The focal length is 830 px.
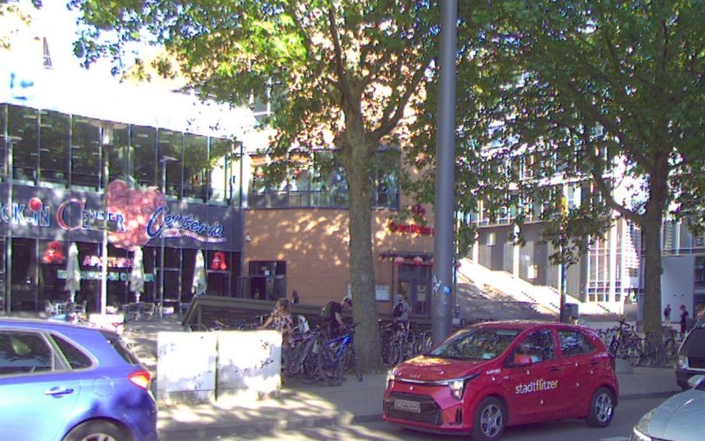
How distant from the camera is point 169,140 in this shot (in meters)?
49.2

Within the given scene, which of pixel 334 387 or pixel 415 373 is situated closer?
pixel 415 373

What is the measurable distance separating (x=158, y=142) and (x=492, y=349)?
41346 millimetres

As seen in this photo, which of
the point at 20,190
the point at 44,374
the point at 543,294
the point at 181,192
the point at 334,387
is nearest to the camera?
the point at 44,374

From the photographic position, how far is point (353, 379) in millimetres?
16023

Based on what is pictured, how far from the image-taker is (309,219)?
149 ft

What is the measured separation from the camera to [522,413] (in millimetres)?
10380

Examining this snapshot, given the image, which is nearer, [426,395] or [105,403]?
[105,403]

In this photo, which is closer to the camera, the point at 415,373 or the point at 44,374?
the point at 44,374

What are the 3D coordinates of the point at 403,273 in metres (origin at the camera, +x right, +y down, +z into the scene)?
(3.09, 3.09, 49.63)

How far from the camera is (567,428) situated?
435 inches

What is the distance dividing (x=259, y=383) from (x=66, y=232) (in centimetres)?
3107

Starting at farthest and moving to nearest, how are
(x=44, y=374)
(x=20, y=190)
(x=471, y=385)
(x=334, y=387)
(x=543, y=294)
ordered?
(x=543, y=294) → (x=20, y=190) → (x=334, y=387) → (x=471, y=385) → (x=44, y=374)

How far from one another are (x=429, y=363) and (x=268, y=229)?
119 feet

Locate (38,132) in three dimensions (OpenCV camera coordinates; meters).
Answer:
(-15.07, -4.01, 40.66)

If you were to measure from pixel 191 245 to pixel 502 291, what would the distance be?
32.0 metres

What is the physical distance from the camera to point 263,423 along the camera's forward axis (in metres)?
10.7

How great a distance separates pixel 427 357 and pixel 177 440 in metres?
3.38

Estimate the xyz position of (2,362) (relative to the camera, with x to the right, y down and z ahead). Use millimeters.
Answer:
(-2752, 1075, 6479)

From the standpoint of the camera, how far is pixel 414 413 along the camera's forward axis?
10311 millimetres

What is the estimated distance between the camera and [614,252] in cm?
7028

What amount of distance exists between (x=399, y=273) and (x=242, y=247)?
896 cm

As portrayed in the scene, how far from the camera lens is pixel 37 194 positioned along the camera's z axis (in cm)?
4040
